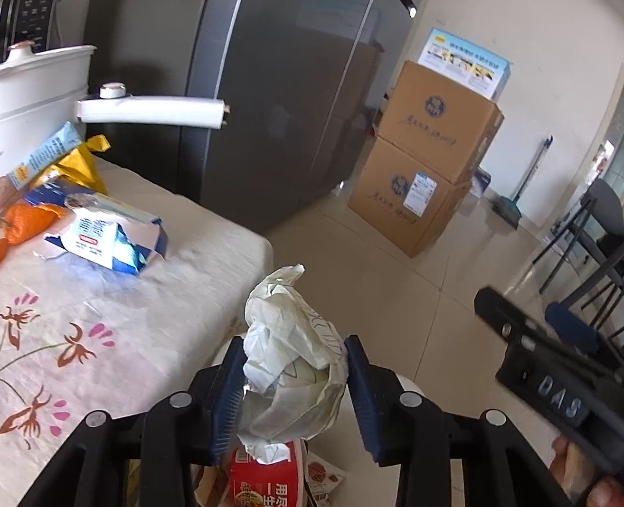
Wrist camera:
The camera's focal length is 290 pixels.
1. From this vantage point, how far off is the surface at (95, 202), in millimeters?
Approximately 189 millimeters
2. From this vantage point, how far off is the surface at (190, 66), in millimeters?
Approximately 356 millimeters
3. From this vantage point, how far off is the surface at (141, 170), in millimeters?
Approximately 510 millimeters
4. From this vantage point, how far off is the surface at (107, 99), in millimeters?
Approximately 259 millimeters
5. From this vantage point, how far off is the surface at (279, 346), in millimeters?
Approximately 97 millimeters
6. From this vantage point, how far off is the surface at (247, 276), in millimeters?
Approximately 257 millimeters
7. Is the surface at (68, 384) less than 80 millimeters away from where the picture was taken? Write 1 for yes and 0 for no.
0
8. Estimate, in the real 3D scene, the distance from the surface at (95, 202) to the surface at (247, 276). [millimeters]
Approximately 151 millimeters
